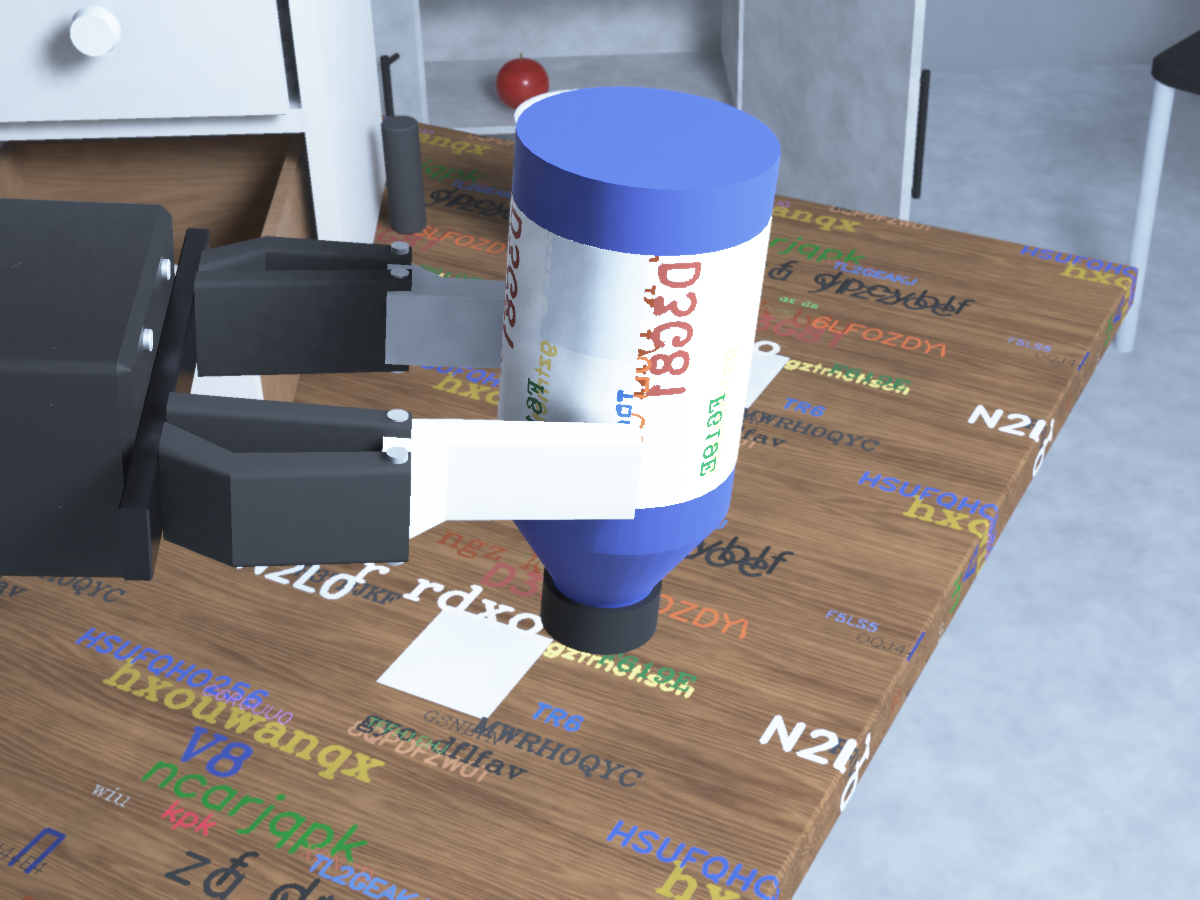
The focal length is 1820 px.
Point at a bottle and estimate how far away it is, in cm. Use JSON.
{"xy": [634, 326], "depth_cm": 38.8}
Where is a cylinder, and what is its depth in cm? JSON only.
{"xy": [404, 174], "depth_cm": 125.4}
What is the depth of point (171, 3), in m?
1.027
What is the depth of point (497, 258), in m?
1.247
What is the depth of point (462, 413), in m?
1.084
